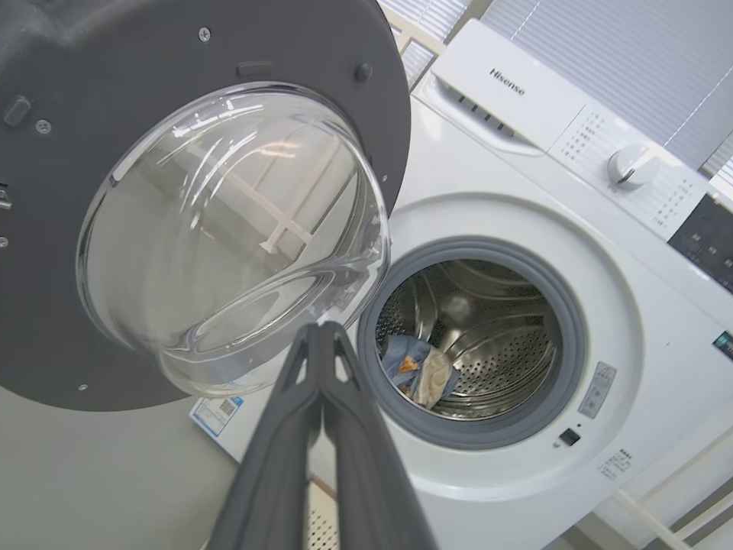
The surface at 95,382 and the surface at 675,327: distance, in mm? Close to 619 mm.
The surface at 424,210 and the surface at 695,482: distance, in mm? Close to 1318 mm.
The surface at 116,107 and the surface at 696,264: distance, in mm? Close to 606 mm.
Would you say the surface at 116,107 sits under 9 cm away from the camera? No.
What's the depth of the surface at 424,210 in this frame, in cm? Maybe 53.0 cm.
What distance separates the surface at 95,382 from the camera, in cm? It's 24.6 cm away.
